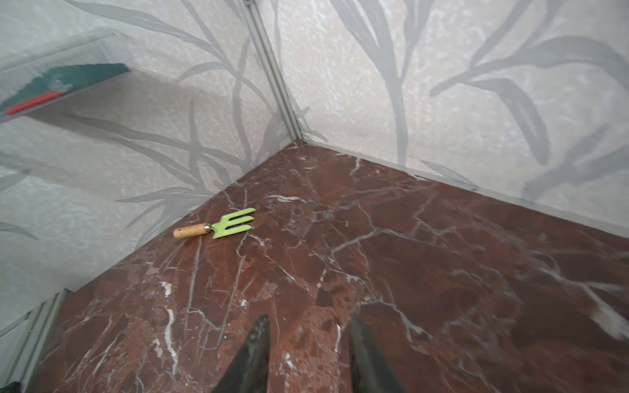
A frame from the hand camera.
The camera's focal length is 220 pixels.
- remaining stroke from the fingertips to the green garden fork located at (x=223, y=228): 13.5 in
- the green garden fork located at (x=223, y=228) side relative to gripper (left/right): left
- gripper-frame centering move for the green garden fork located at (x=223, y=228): left: 7.4 in and down: 7.3 in
